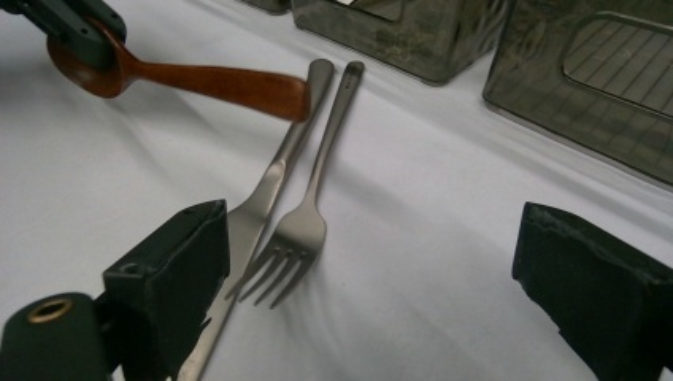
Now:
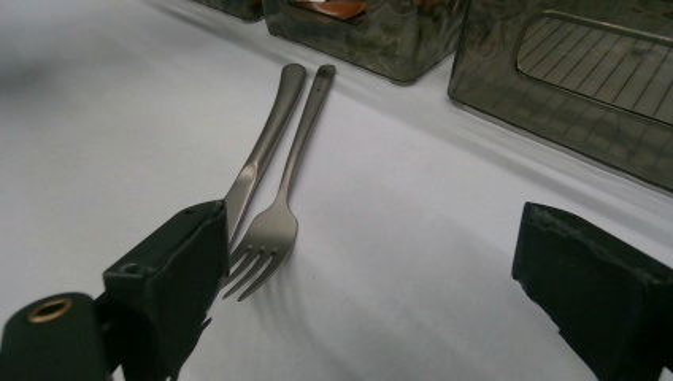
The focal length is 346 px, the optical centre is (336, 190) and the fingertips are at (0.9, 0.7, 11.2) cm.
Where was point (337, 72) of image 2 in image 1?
[366, 69]
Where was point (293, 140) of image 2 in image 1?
[322, 139]
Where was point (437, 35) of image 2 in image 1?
[473, 34]
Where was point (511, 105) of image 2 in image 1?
[551, 111]
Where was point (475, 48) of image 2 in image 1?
[516, 49]
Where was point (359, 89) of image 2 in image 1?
[389, 88]
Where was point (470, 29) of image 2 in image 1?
[513, 29]
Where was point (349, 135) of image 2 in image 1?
[380, 136]
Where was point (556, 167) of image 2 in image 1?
[597, 178]
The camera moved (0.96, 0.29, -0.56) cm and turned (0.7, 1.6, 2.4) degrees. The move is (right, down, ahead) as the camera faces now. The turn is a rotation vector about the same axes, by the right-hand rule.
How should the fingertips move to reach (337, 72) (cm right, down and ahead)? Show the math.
Match in image 1: (366, 69)
Lens distortion: small
With the camera's turn undone = (366, 69) rotated by (-0.7, -1.6, -2.4) degrees = (351, 73)
Parallax in x = 351 − 337 = 14 px
Pixels from centre = 351 − 336 = 15 px
Depth = (focal length × move right − pixels from centre × move ahead) / parallax = (346 × 0.96 − 15 × (-0.56)) / 14 = (332.16 − (-8.4)) / 14 = 340.56 / 14 = 24.3 cm
Right of the camera = (x − centre x) × depth / focal length = (337 − 336) × 24.3 / 346 = 0.1 cm
Down from the camera = (y − centre y) × depth / focal length = (72 − 190) × 24.3 / 346 = -8.3 cm
From the fingertips = (right, down, depth) − fingertips = (0.1, -8.3, 24.3) − (0.9, 0.7, 11.2) = (-0.8, -9.0, 13.1) cm
If I closed now, would that point be between the fingertips? no
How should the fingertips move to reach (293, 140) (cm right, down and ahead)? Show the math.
Match in image 1: (322, 139)
Lens distortion: small
With the camera's turn undone = (322, 139) rotated by (-0.7, -1.6, -2.4) degrees = (310, 144)
Parallax in x = 310 − 293 = 17 px
Pixels from centre = 310 − 336 = -26 px
Depth = (focal length × move right − pixels from centre × move ahead) / parallax = (346 × 0.96 − (-26) × (-0.56)) / 17 = (332.16 − 14.56) / 17 = 317.6 / 17 = 18.7 cm
Right of the camera = (x − centre x) × depth / focal length = (293 − 336) × 18.7 / 346 = -2.3 cm
Down from the camera = (y − centre y) × depth / focal length = (140 − 190) × 18.7 / 346 = -2.7 cm
From the fingertips = (right, down, depth) − fingertips = (-2.3, -2.7, 18.7) − (0.9, 0.7, 11.2) = (-3.2, -3.4, 7.5) cm
If I closed now, would that point be between the fingertips? no
